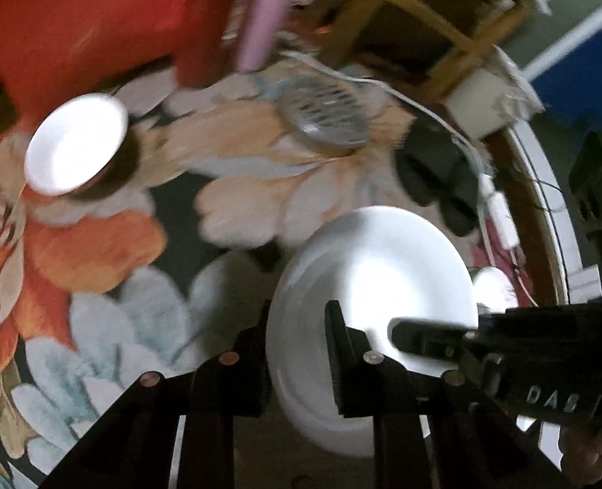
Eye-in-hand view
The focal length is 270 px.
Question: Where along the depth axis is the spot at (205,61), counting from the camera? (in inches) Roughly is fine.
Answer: 10in

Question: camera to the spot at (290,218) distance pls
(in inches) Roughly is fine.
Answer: 11in

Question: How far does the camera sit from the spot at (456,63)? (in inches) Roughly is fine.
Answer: 16in

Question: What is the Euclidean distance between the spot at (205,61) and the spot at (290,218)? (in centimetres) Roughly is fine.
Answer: 23cm

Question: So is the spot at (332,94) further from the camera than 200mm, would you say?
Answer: Yes

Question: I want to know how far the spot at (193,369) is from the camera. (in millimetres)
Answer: 205mm

